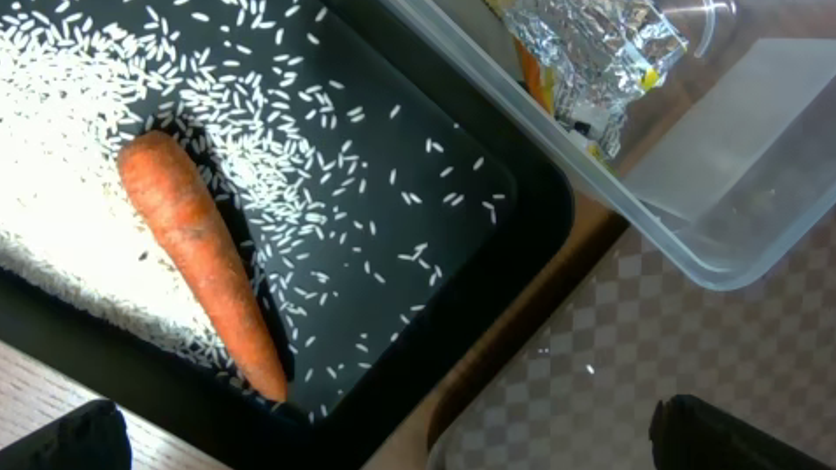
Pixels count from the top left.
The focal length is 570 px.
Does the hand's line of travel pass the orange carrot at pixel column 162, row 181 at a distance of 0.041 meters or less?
no
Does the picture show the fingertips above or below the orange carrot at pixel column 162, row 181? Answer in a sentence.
In the picture, the fingertips are below the orange carrot at pixel column 162, row 181.
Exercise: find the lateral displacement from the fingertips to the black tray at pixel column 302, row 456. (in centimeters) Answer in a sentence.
Centering the tool tip on the black tray at pixel column 302, row 456 calls for a sideways translation of 4.1 centimeters left.
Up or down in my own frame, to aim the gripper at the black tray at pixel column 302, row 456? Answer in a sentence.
In gripper coordinates, pointing straight at the black tray at pixel column 302, row 456 requires the gripper to move down.
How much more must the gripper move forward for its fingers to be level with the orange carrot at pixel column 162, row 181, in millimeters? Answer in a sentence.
The gripper's remaining advance to be level with the orange carrot at pixel column 162, row 181 is 133 millimeters.
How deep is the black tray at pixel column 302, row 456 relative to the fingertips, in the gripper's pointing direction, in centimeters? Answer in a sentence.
The gripper's remaining advance to be level with the black tray at pixel column 302, row 456 is 13.3 centimeters.
